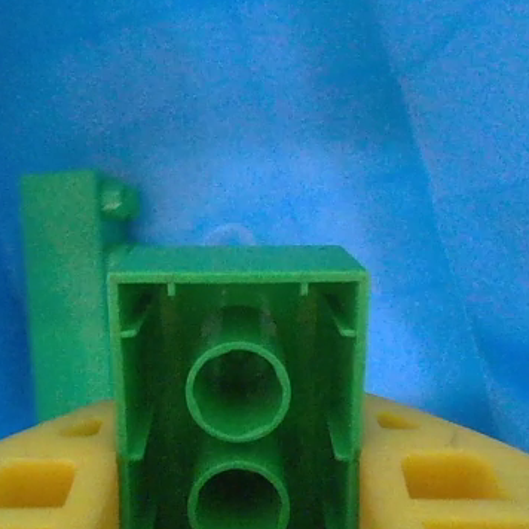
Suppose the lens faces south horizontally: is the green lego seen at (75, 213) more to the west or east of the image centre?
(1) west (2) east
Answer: 2
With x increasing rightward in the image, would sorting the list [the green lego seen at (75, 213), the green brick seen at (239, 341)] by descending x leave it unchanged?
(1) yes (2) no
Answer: 2
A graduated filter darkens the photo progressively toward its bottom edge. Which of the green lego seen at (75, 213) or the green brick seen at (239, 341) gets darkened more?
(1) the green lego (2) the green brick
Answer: 2
